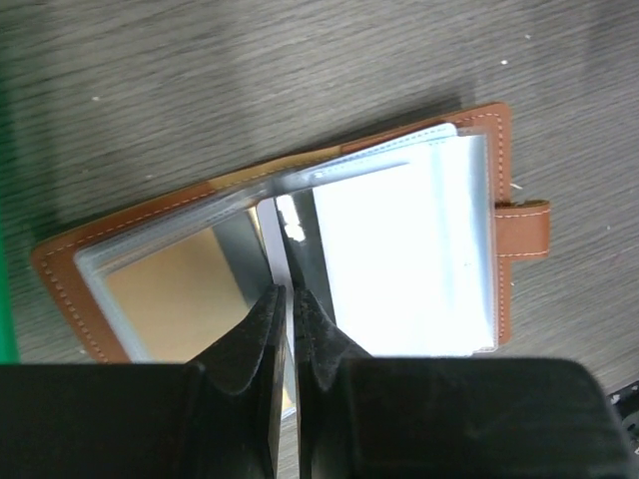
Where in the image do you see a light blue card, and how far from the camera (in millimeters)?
(400, 259), 159 millimeters

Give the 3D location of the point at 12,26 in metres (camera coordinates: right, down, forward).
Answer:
(-0.077, -0.053, 0.103)

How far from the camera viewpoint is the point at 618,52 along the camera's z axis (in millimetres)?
174

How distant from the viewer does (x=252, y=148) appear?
13.8cm

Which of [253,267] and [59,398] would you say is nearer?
[59,398]

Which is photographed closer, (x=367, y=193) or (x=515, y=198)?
(x=367, y=193)

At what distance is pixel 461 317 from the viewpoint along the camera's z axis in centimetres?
17.5

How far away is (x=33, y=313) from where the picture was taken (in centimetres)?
13.4

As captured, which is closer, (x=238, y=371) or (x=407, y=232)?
(x=238, y=371)

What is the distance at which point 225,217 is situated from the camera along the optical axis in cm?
13.4

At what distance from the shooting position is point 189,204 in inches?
5.16

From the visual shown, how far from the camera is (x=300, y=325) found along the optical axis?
10.3 cm

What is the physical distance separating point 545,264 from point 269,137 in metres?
0.15

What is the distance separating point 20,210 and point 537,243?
17.1 centimetres

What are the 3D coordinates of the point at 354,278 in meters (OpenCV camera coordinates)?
(0.012, 0.014, 0.156)

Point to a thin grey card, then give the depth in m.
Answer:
(279, 235), 0.140 m

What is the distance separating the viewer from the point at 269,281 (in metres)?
0.15

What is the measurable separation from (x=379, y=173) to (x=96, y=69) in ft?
0.29

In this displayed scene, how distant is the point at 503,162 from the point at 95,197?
0.14 metres

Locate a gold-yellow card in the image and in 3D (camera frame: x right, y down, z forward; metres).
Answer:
(172, 289), at (-0.049, 0.017, 0.140)
